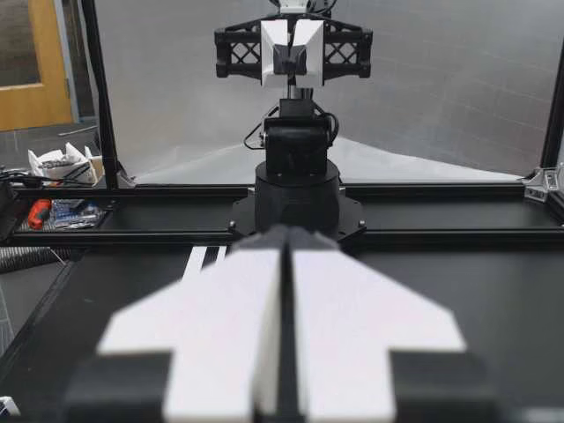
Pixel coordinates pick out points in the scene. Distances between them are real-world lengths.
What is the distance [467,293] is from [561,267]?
0.145 m

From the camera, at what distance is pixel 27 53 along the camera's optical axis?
7.419ft

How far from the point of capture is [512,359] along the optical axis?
548 millimetres

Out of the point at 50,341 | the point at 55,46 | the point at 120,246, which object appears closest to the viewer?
the point at 50,341

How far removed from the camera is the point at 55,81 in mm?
2262

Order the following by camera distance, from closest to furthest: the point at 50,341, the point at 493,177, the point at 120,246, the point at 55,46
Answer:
the point at 50,341, the point at 120,246, the point at 493,177, the point at 55,46

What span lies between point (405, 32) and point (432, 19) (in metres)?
0.047

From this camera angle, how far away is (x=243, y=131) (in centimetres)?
102.9

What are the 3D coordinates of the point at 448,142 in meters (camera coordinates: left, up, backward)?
(-0.309, 0.142, -1.029)

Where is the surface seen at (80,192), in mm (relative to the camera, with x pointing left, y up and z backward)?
(315, 43, -890)

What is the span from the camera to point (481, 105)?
3.229 ft

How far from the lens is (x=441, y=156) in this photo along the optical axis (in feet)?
3.423

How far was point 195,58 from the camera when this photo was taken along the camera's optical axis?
95.4 centimetres

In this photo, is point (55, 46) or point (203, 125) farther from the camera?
point (55, 46)

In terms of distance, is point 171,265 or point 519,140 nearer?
point 171,265

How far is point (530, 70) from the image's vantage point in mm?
938

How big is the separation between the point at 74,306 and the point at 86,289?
0.034 metres

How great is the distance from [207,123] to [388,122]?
0.332 meters

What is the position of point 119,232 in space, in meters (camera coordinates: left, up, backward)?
(0.219, -0.017, -0.770)

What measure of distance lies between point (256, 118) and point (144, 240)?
1.185 feet

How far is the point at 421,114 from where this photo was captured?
1.016 meters

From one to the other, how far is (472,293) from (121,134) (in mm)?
643

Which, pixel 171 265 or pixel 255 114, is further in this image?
pixel 255 114
